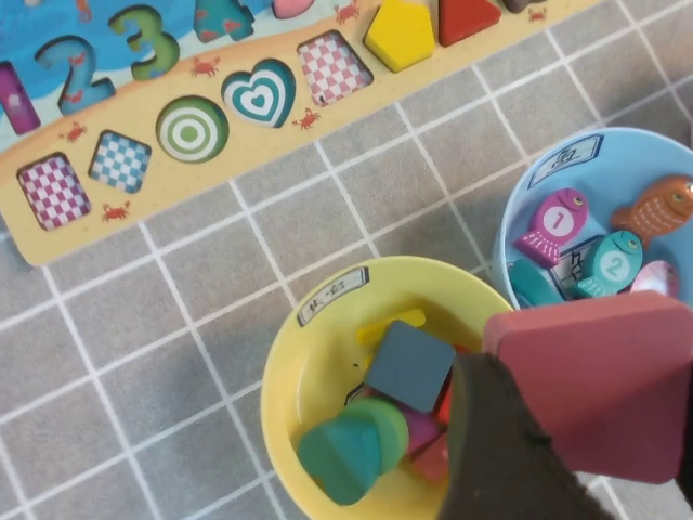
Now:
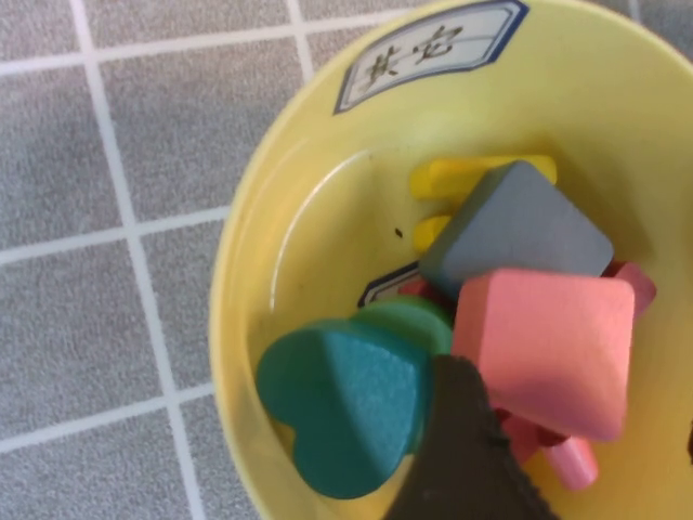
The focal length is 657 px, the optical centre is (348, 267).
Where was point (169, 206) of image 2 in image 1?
[241, 384]
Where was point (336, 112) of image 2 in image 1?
[302, 326]
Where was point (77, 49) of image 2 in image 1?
[185, 325]
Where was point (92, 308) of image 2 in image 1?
[218, 442]
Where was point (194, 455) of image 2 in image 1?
[281, 504]
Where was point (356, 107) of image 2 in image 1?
[311, 321]
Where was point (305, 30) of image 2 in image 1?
[286, 281]
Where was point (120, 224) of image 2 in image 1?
[221, 399]
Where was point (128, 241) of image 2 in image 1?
[226, 406]
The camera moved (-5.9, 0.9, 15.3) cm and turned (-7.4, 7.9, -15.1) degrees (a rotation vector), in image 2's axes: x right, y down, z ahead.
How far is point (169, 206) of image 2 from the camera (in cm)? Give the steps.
In image 1: (241, 384)
Lens distortion: small
With the camera's turn undone = (241, 384) rotated by (7.4, -7.9, 15.1) degrees = (131, 257)
Shift in y = 257 - 206 = 51 px
Pixels from centre = 257 - 267 = -10 px
Depth = (focal length × move down - pixels from centre × move ahead) / shift = (657 × 0.9 - (-10) × 15.3) / 51 = (591.3 - (-153)) / 51 = 744.3 / 51 = 14.6 cm
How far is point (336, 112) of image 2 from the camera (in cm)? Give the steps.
In image 1: (302, 326)
Lens distortion: small
With the camera's turn undone = (302, 326) rotated by (7.4, -7.9, 15.1) degrees = (208, 216)
Shift in x = 208 - 336 = -128 px
Pixels from centre = 208 - 348 = -140 px
Depth = (focal length × move right - pixels from centre × move ahead) / shift = (657 × (-5.9) - (-140) × 15.3) / (-128) = (-3876.3 - (-2142)) / (-128) = -1734.3 / (-128) = 13.5 cm
